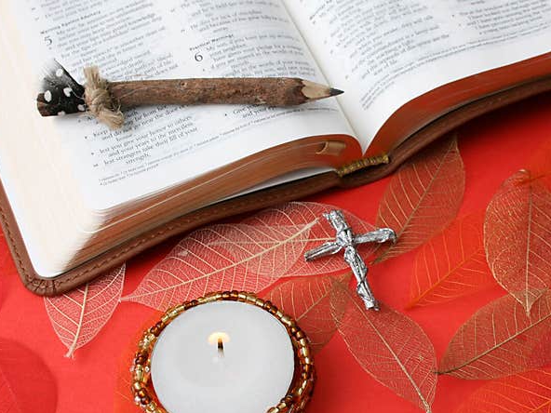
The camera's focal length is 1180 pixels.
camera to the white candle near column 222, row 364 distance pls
307 mm
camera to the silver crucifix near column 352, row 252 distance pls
349 mm
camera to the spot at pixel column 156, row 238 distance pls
350 mm
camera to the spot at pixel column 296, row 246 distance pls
360 mm
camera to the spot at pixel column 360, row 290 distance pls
345 mm
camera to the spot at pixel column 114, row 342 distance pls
343 mm
